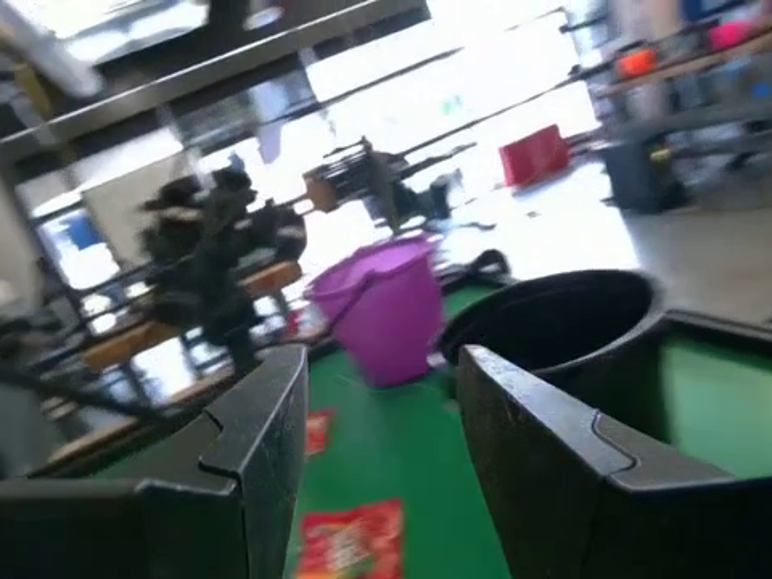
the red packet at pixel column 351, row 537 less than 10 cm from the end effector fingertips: No.
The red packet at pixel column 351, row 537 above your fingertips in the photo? No.
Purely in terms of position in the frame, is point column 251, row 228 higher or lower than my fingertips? Higher.
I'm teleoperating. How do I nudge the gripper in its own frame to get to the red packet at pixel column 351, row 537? Left: 0.6 cm, down: 23.9 cm, forward: 18.5 cm.
